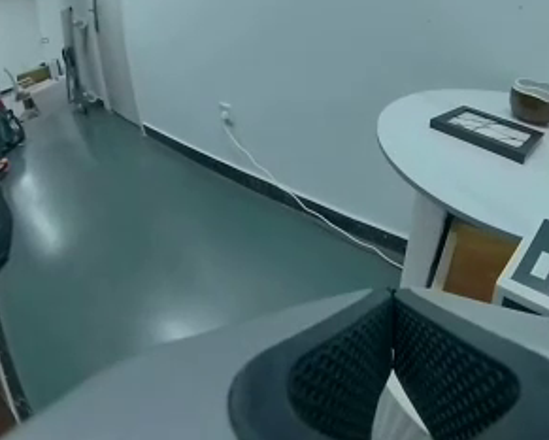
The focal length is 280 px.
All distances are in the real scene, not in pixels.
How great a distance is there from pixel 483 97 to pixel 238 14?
3.346ft

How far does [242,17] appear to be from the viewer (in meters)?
1.016

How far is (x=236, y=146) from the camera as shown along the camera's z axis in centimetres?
147.5

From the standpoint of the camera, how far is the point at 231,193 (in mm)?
1594

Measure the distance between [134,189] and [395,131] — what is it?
1668 millimetres

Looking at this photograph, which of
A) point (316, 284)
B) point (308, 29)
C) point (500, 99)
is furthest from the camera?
point (316, 284)

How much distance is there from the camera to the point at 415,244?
0.491 metres

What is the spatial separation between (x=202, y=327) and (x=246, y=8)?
3.884 ft

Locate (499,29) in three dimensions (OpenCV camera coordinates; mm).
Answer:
(518, -460, 438)

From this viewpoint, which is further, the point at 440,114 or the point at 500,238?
the point at 440,114

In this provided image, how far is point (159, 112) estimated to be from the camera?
1943 millimetres

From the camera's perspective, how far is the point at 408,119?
0.381m

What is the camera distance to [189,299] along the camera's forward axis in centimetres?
114.0

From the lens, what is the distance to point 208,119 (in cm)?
154.3

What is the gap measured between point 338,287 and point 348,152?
1.681ft

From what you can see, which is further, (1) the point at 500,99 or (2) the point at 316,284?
(2) the point at 316,284

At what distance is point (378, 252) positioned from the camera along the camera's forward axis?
113.7 cm

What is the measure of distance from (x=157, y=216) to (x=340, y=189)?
93.7cm

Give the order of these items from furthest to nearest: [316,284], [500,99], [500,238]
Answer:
[316,284], [500,99], [500,238]

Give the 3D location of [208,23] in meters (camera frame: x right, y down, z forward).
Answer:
(-0.365, -0.862, 1.174)

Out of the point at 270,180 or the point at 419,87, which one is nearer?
the point at 419,87

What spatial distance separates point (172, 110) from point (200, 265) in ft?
3.479

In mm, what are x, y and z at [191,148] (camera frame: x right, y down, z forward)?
(-532, -428, 1835)
